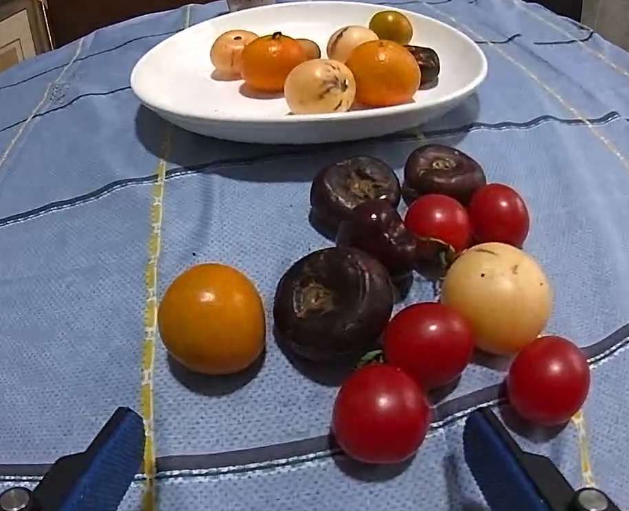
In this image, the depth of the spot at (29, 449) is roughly 0.125 m.
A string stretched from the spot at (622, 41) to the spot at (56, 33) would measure 1.945 m.
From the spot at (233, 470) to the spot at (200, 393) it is 0.032 m.
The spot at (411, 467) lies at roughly 0.122 m from the camera.
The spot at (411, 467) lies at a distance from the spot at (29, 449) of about 0.145 m.
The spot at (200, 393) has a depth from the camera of 0.143 m.
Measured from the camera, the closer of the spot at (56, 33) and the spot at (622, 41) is the spot at (56, 33).
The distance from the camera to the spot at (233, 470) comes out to 0.123 m.
